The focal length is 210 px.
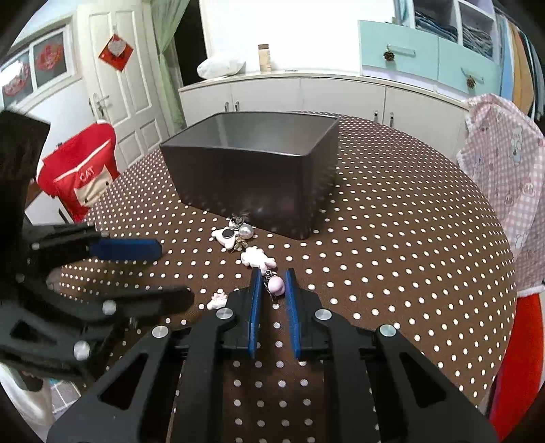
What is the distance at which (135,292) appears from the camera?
7.9 centimetres

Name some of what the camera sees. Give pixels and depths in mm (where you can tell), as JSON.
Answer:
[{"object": "chain", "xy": [253, 257]}, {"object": "small pink charm", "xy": [276, 285], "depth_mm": 117}, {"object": "pearl", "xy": [245, 231], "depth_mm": 156}, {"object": "chair", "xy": [78, 173]}, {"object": "dark grey box", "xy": [253, 167], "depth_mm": 128}]

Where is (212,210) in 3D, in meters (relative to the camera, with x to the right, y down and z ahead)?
(-0.053, -0.011, 0.184)

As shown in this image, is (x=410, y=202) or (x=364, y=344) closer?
(x=364, y=344)

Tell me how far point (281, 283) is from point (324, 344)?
5.7cm

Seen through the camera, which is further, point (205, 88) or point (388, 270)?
point (205, 88)

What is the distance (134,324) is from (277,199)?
11.0 centimetres

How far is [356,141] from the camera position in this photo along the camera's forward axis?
278 millimetres

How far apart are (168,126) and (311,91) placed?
5.932 ft

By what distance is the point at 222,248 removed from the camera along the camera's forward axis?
15.5 centimetres

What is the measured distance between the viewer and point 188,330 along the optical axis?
0.072 metres

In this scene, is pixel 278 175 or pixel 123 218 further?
pixel 123 218

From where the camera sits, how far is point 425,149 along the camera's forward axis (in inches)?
10.05

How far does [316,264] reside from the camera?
13.7 cm

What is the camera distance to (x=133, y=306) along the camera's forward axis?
7.4 cm

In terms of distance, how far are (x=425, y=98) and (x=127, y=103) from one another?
2.109 metres

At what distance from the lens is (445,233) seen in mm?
137

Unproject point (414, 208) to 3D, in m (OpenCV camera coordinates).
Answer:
(0.133, -0.013, 0.165)
